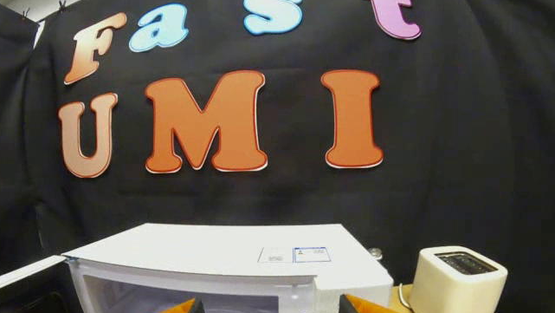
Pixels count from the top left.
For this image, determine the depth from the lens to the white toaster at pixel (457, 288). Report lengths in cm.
33.7 cm

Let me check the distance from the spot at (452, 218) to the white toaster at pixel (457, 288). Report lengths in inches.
16.2 in

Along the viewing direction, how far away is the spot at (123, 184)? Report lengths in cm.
75.5 cm

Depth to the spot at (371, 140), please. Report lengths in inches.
28.7 in

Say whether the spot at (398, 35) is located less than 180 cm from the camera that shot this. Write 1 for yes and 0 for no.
1

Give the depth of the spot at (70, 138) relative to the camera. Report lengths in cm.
72.4 cm

